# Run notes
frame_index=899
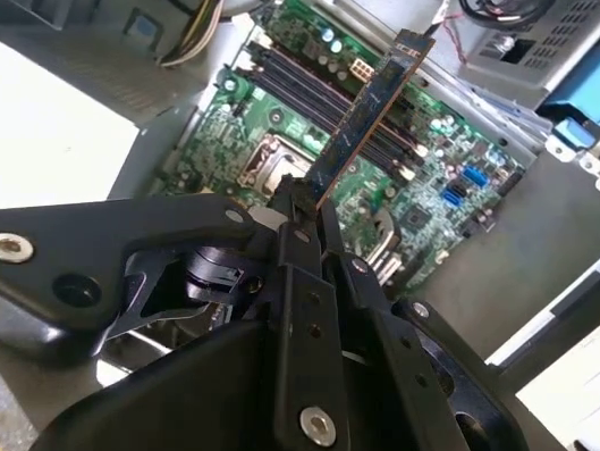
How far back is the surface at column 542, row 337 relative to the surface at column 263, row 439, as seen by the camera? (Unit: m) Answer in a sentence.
Relative to the surface at column 263, row 439, the surface at column 542, row 337 is further back by 0.191 meters.
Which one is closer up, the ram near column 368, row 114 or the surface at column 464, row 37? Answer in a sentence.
Looking at the ram near column 368, row 114 and the surface at column 464, row 37, the camera sits closer to the ram near column 368, row 114.
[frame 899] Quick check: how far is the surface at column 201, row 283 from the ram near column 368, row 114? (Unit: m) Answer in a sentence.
A straight line from the surface at column 201, row 283 to the ram near column 368, row 114 would be 0.078 meters long.
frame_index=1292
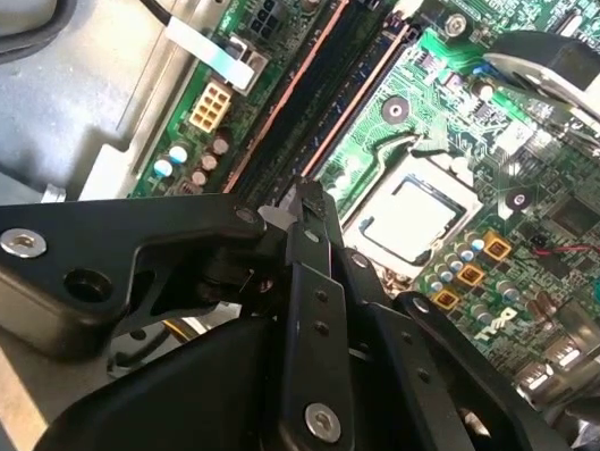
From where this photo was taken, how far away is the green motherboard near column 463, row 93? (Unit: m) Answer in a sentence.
The z-distance from the camera to the green motherboard near column 463, row 93 is 0.191 meters.
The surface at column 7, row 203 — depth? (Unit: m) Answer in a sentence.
The depth of the surface at column 7, row 203 is 0.210 meters.
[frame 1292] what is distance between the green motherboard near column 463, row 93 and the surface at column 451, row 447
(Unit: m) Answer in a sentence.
The vector from the green motherboard near column 463, row 93 to the surface at column 451, row 447 has a length of 0.158 meters.
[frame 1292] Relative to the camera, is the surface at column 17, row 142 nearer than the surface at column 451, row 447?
No
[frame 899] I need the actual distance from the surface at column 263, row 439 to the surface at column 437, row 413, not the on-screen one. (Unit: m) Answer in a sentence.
Measured in 3D, the distance from the surface at column 263, row 439 to the surface at column 437, row 413 is 0.031 meters.
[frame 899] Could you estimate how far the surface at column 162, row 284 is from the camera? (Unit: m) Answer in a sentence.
The surface at column 162, row 284 is at a depth of 0.100 meters.
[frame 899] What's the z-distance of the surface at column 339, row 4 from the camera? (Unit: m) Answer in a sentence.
Seen from the camera, the surface at column 339, row 4 lies at a depth of 0.339 meters.
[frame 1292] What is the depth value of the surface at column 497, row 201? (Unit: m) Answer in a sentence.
The surface at column 497, row 201 is at a depth of 0.215 meters.
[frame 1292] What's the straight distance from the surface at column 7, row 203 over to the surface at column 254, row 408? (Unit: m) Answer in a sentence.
The distance separating the surface at column 7, row 203 and the surface at column 254, row 408 is roughly 0.198 meters.
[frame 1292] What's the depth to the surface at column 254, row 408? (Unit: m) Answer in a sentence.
The photo places the surface at column 254, row 408 at a depth of 0.068 meters.
